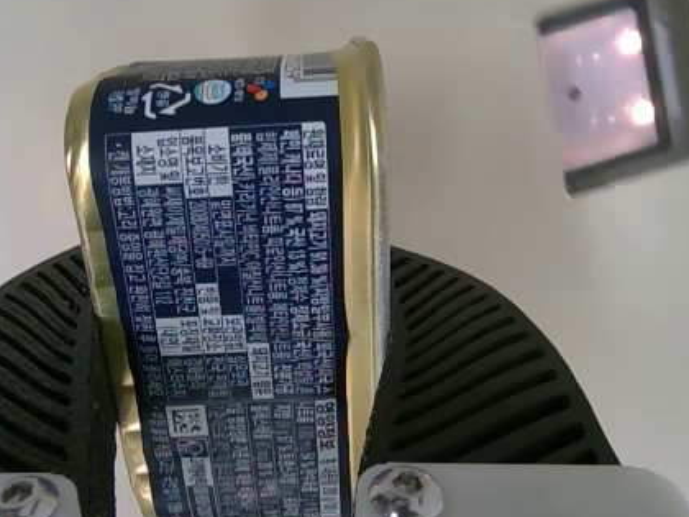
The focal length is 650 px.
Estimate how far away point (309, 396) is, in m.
0.103
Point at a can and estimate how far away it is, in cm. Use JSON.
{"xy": [225, 178], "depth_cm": 9.1}
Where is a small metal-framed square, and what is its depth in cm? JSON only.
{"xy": [622, 71], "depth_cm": 20.8}
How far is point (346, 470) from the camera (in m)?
0.109
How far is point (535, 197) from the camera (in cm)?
21.7
